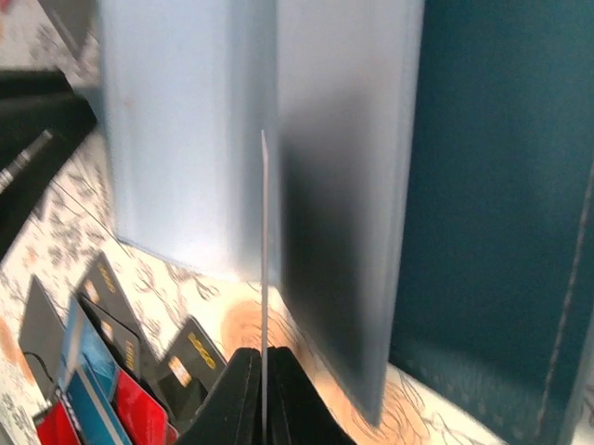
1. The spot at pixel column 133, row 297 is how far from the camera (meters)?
roughly 0.176 meters
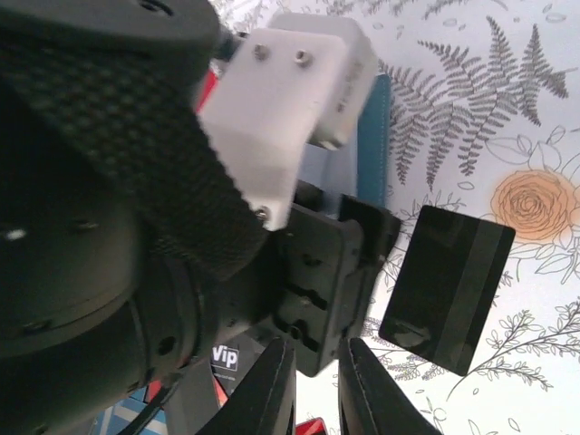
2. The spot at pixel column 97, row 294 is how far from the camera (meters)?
roughly 0.082 meters
